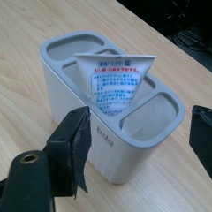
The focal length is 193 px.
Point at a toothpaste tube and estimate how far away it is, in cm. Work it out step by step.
Pixel: (115, 83)
Edges: (111, 116), (114, 55)
Span in pixels = sqrt((114 - 111)^2 + (116 - 55)^2) = 61 px
True span: about 5.0 cm
Depth = focal length * true span / span in pixels = 193 * 5.0 / 61 = 15.8 cm
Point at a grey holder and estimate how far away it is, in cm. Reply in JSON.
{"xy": [115, 132], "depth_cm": 15.1}
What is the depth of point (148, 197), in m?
0.234
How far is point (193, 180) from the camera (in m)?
0.260
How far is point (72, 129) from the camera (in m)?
0.074
